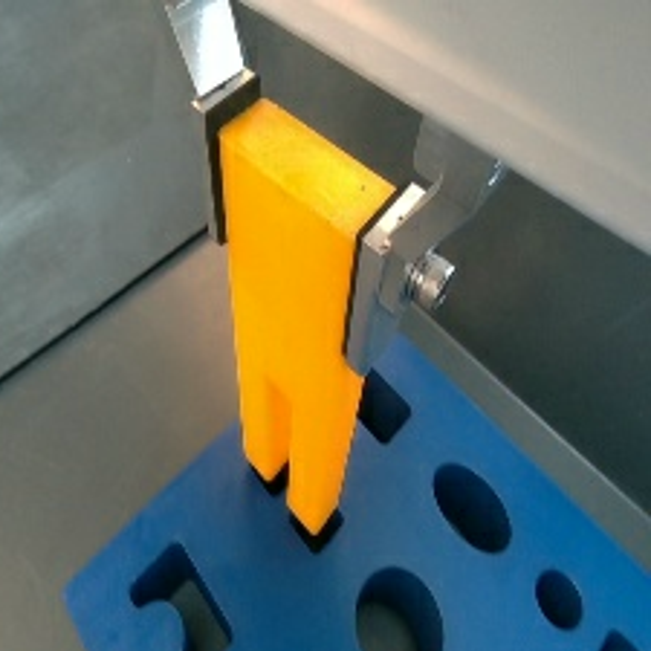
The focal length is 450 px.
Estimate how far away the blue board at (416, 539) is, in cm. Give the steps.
Physical size ≈ 26.2 cm
Edge pixels: (114, 539), (609, 539)
Size in the image = 609 − 114 = 495 px
Depth = focal length × physical size / size in the image = 450 × 26.2 / 495 = 23.8 cm
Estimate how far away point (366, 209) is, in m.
0.112
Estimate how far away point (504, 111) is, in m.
0.068
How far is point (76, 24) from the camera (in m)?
0.367
